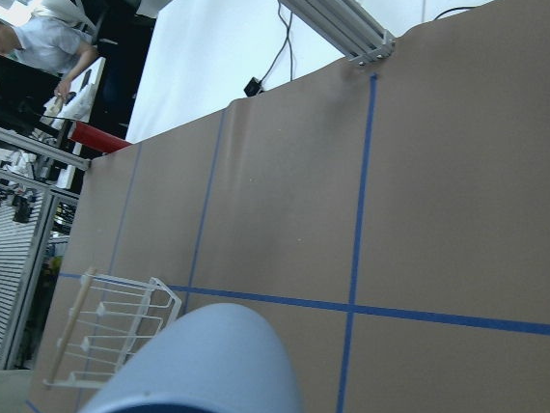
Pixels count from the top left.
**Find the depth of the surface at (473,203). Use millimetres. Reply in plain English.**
The depth of the surface at (473,203) is 509 millimetres.

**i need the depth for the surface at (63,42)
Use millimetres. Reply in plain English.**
From where the picture was taken, the surface at (63,42) is about 2553 millimetres away.

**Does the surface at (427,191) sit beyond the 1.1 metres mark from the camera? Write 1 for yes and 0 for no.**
0

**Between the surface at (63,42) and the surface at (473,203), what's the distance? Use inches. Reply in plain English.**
Measured in 3D, the distance from the surface at (63,42) to the surface at (473,203) is 105.3 inches.

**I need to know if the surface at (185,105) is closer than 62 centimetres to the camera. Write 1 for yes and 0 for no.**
0

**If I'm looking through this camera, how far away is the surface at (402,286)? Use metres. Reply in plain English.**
The distance between the lens and the surface at (402,286) is 0.541 metres.

